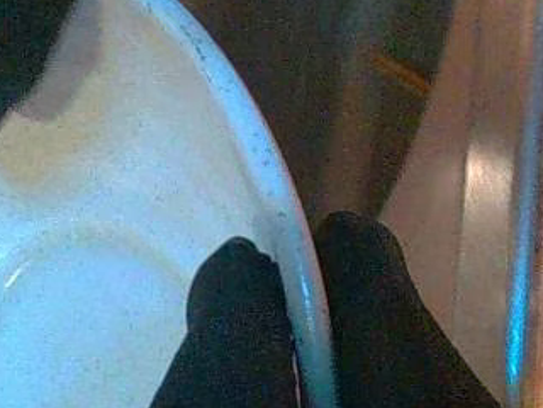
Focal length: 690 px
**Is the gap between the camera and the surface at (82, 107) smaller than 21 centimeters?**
yes

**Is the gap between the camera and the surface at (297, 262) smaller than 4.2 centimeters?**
no

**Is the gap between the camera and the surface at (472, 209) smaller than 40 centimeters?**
yes

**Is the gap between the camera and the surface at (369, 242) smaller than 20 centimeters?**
yes

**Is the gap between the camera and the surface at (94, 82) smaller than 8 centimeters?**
no

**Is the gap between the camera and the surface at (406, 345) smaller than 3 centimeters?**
no

